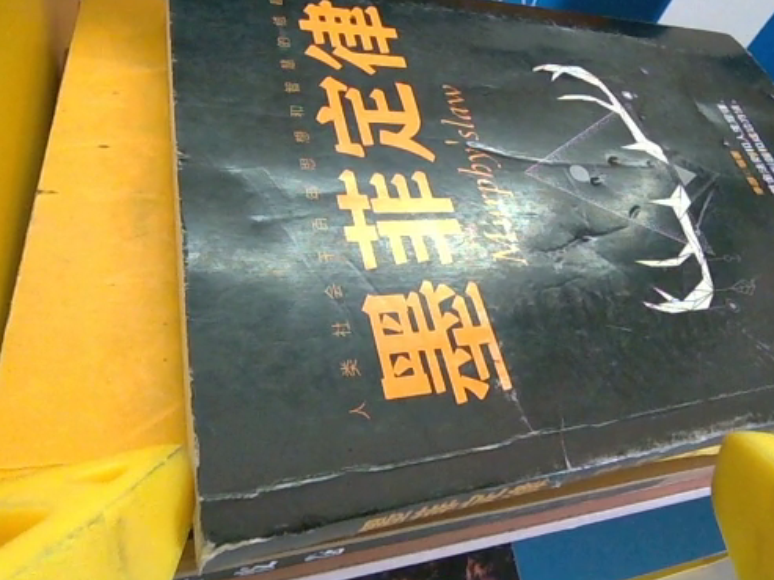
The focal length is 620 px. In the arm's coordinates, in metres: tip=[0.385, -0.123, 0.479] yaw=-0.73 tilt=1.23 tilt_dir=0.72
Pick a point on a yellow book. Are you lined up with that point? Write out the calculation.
Yellow book: at (87, 267)
Going straight down, the gripper lands at: (416, 502)
Offset right in the image ~ -0.068 m
Offset up in the image ~ 0.043 m
Image right, in the arm's axes = (cos(yaw), sin(yaw)) = (cos(-0.73), sin(-0.73)) = (0.745, -0.667)
Image up, in the arm's axes = (-sin(yaw), cos(yaw)) = (0.667, 0.745)
Move = offset right * image right + offset up * image up = -0.068 * (0.745, -0.667) + 0.043 * (0.667, 0.745) = (-0.022, 0.077) m
Goal = tip + move = (0.385, -0.123) + (-0.022, 0.077) = (0.363, -0.046) m
Distance to move = sqrt((-0.022)**2 + 0.077**2) = 0.080 m
Lined up (within 0.02 m)? 0.080 >= 0.02, so no
